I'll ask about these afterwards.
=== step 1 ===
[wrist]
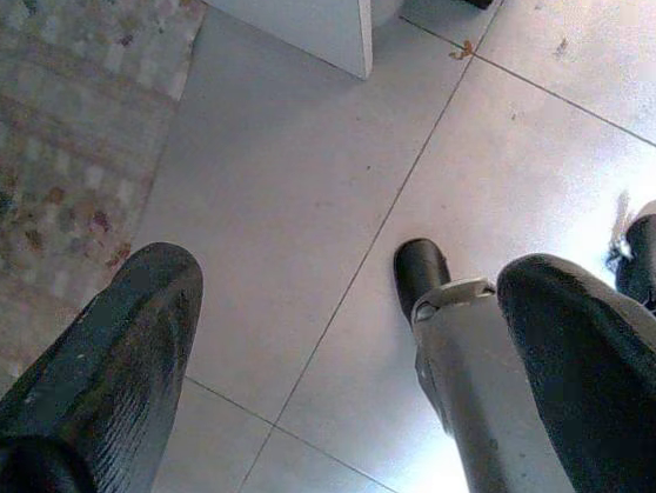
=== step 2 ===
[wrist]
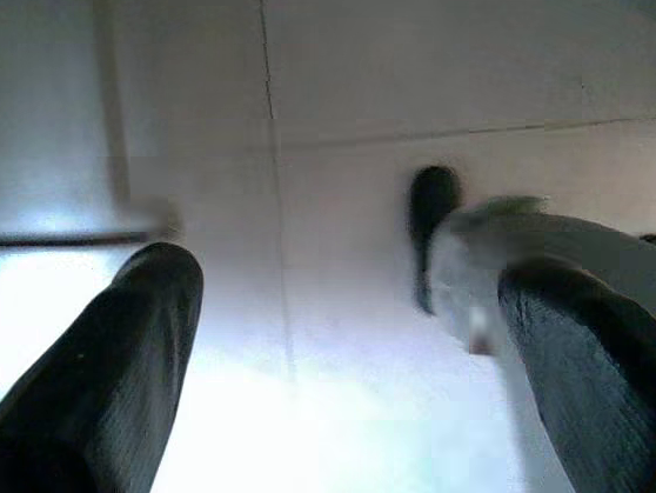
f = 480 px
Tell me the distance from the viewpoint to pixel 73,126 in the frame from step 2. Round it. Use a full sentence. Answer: The distance from the camera to pixel 73,126 in the frame from step 2 is 63 centimeters.
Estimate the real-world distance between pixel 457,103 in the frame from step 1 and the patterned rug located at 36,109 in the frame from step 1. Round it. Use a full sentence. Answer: The direct distance between pixel 457,103 in the frame from step 1 and the patterned rug located at 36,109 in the frame from step 1 works out to 59 centimeters.
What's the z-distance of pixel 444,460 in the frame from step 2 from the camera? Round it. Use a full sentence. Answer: The distance from the camera to pixel 444,460 in the frame from step 2 is 69 centimeters.
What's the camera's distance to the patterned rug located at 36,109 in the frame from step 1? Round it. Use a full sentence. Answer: Measured from the camera, the patterned rug located at 36,109 in the frame from step 1 is 69 centimeters away.
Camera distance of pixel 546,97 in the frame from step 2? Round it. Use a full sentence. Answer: The range from the camera to pixel 546,97 in the frame from step 2 is 60 centimeters.
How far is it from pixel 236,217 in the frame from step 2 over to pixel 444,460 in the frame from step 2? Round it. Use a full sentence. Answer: The segment joining pixel 236,217 in the frame from step 2 and pixel 444,460 in the frame from step 2 has a length of 45 centimeters.
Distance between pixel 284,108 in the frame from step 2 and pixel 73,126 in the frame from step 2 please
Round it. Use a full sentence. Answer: The distance of pixel 284,108 in the frame from step 2 from pixel 73,126 in the frame from step 2 is about 28 centimeters.
